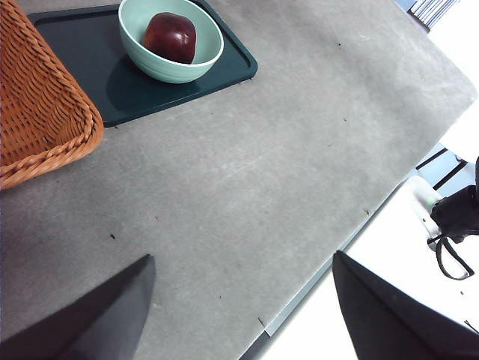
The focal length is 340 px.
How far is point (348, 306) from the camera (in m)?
0.11
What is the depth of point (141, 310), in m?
0.11
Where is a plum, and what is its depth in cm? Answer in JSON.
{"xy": [171, 36], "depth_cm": 38.4}
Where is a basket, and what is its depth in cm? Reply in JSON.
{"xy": [41, 112], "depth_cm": 31.2}
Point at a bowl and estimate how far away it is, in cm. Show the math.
Pixel: (135, 22)
Endpoints: (123, 42), (224, 42)
Span in the image = 224 - 123 = 101 px
True span ≈ 11.7 cm
Depth = focal length × true span / span in the image = 340 × 11.7 / 101 = 39.4 cm
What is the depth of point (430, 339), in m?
0.07
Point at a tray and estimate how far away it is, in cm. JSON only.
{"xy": [113, 83], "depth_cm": 38.7}
